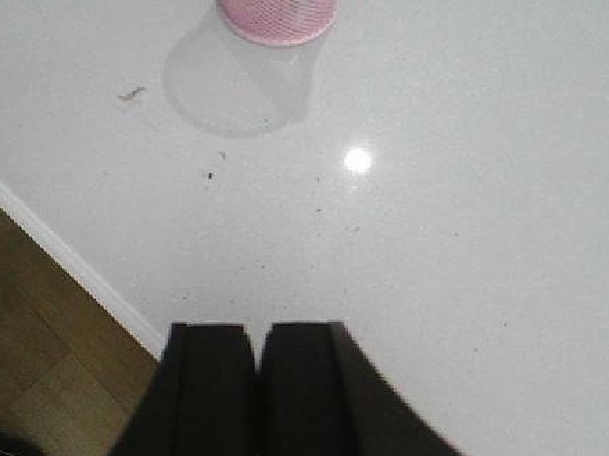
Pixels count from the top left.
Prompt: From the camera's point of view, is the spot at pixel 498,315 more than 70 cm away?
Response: No

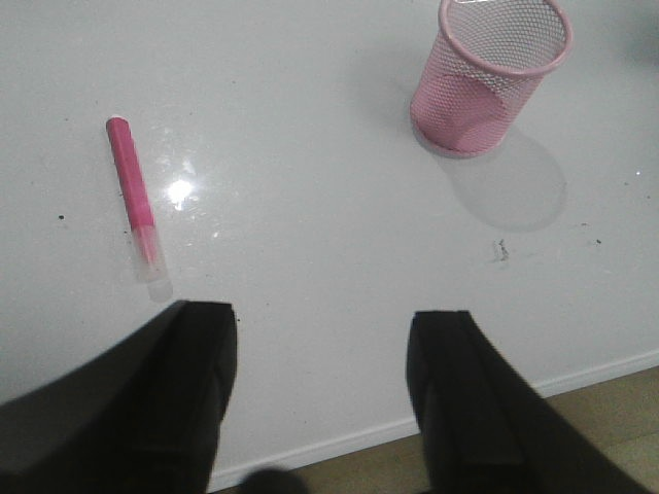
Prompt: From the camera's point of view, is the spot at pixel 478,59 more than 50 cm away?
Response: No

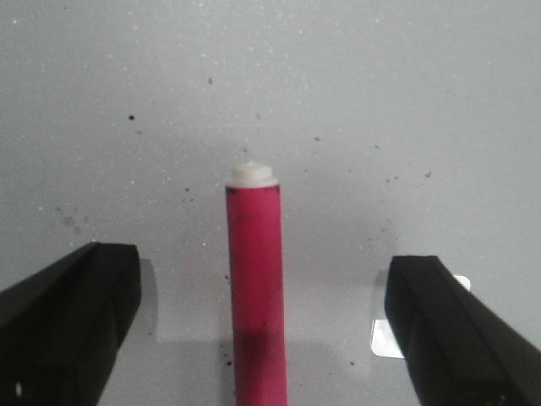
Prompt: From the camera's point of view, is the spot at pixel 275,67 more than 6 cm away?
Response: Yes

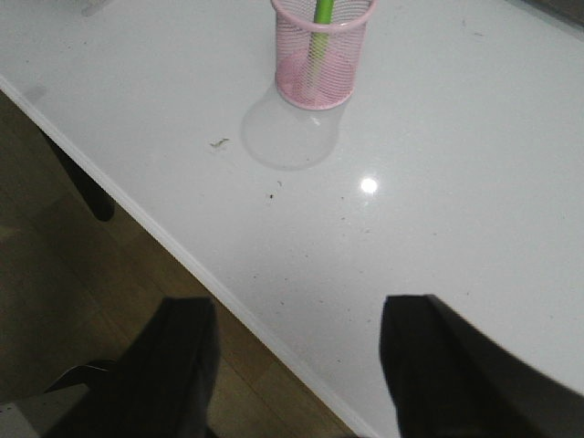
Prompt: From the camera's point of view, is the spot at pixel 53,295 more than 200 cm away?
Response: No

